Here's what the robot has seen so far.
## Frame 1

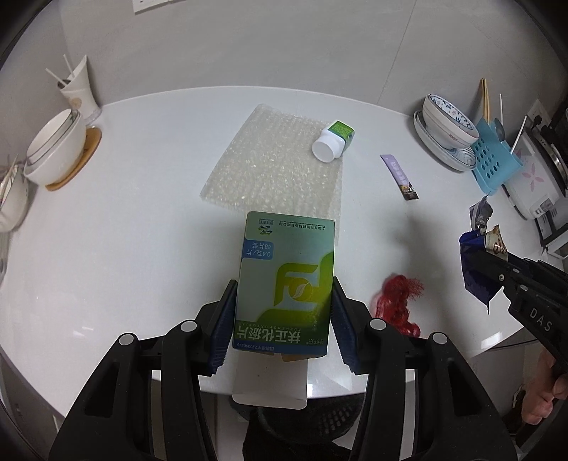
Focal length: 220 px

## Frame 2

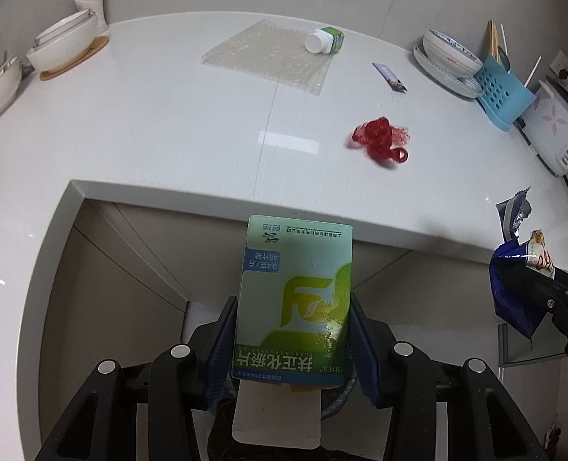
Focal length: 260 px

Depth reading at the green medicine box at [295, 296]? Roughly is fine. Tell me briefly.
Its depth is about 10 centimetres.
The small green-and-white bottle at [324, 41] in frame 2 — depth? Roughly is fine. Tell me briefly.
Roughly 33 centimetres.
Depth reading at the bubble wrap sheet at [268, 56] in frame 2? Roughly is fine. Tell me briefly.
The bubble wrap sheet at [268, 56] in frame 2 sits about 34 centimetres away.
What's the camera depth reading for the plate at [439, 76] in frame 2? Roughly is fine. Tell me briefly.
39 centimetres from the camera.
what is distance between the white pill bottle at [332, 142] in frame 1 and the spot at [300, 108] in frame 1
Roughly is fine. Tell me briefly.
It's about 16 centimetres.
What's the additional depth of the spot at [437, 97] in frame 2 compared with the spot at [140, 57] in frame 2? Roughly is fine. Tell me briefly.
By about 6 centimetres.
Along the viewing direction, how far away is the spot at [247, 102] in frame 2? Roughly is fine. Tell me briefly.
Around 28 centimetres.
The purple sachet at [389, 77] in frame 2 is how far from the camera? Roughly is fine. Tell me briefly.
The camera is 36 centimetres from the purple sachet at [389, 77] in frame 2.
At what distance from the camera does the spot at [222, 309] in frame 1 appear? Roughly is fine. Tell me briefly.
9 centimetres.
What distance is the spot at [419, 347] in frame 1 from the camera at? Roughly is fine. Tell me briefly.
That's 6 centimetres.
